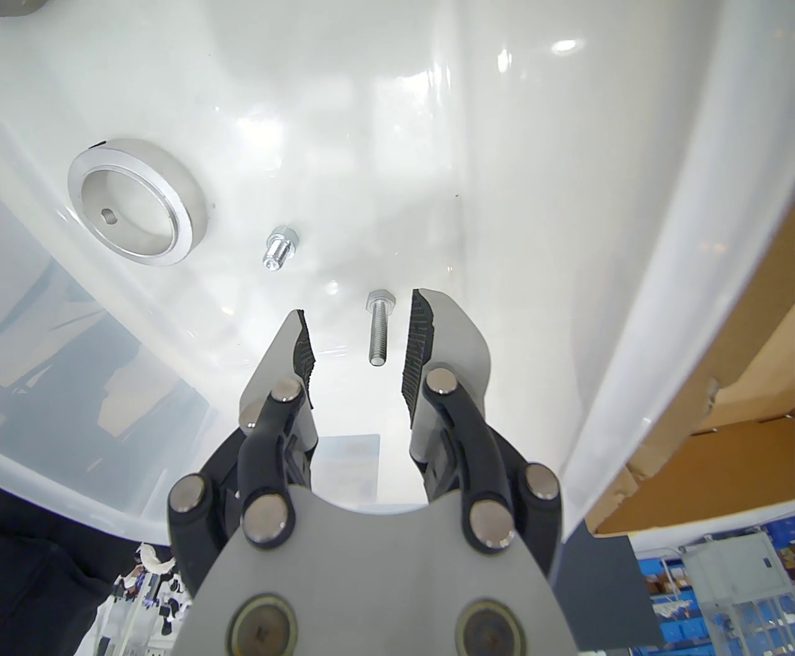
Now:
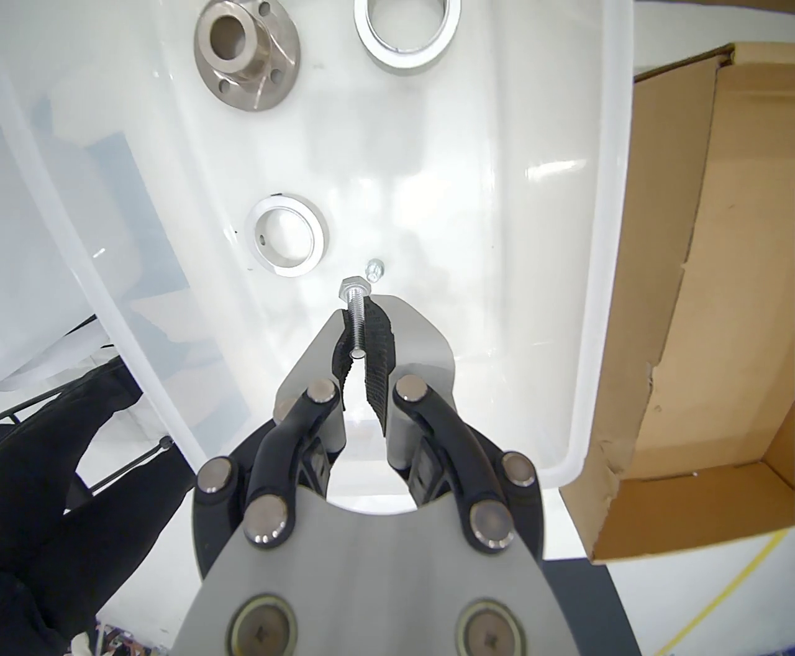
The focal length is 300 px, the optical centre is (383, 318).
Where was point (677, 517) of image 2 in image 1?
[692, 483]
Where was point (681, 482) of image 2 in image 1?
[699, 441]
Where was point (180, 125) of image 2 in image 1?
out of view
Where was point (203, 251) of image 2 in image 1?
[49, 241]
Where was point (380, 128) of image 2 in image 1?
out of view
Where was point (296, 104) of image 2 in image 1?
out of view
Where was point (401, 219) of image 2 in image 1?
[311, 154]
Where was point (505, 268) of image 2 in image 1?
[495, 218]
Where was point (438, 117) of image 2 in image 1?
out of view
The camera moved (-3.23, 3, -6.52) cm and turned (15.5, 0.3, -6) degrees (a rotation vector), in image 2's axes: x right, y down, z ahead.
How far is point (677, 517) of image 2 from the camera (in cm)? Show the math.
In image 1: (692, 483)
Lens distortion: too large to triangulate
Estimated depth ≈ 22.5 cm
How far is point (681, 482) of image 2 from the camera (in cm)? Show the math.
In image 1: (699, 441)
Lens distortion: too large to triangulate
Estimated depth ≈ 24.7 cm
